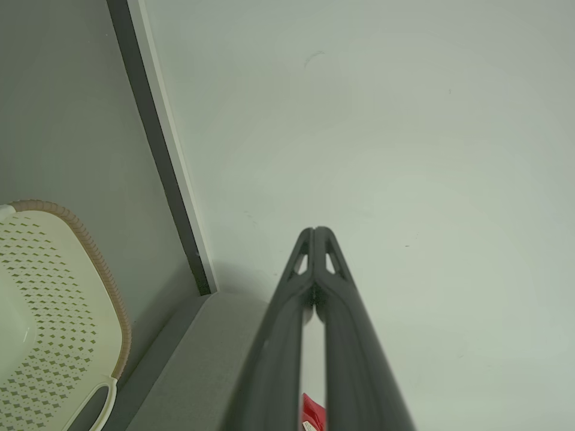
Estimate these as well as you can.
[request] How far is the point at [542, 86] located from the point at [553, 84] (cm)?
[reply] 1.2
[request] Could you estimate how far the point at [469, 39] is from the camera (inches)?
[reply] 11.0
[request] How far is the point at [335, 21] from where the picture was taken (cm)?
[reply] 30.9
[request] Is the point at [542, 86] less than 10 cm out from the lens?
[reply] no
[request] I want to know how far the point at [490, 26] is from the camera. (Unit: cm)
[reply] 27.6
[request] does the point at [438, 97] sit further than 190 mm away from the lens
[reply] yes
